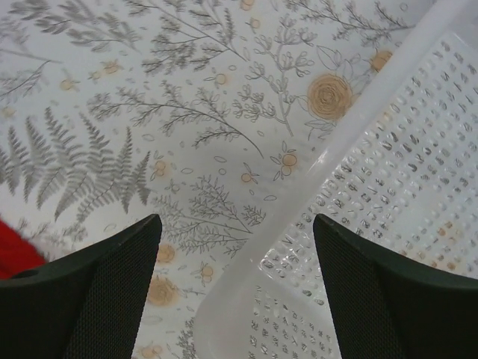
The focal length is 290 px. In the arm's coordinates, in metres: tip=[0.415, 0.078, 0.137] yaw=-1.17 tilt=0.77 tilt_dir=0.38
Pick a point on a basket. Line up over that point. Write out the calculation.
Basket: at (400, 187)
Where the gripper would land: (235, 189)
Offset right in the picture: about 0.155 m
Offset up in the picture: about 0.002 m
Picture right, in the arm's axes = (cos(yaw), sin(yaw)) = (cos(-1.17), sin(-1.17)) = (0.390, -0.921)
Picture up, in the arm's axes = (-sin(yaw), cos(yaw)) = (0.921, 0.390)
Move = offset right * picture right + offset up * picture up = 0.155 * (0.390, -0.921) + 0.002 * (0.921, 0.390) = (0.062, -0.142) m
New position = tip + move = (0.415, 0.078) + (0.062, -0.142) = (0.477, -0.064) m
Length of the move = sqrt(0.062^2 + (-0.142)^2) = 0.155 m
Lined up already (within 0.02 m)? 0.155 >= 0.02, so no
